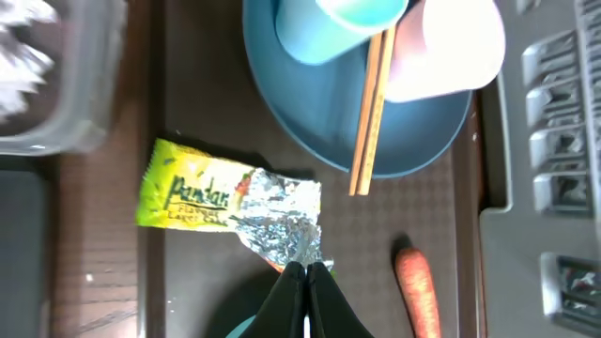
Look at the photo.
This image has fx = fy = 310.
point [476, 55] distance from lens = 8.5 inches
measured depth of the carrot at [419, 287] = 10.2 inches
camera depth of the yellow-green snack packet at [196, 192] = 8.4 inches
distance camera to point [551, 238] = 10.5 inches
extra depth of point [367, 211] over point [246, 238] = 1.9 inches
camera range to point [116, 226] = 7.9 inches
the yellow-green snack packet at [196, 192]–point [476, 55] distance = 8.7 inches
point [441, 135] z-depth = 10.0 inches
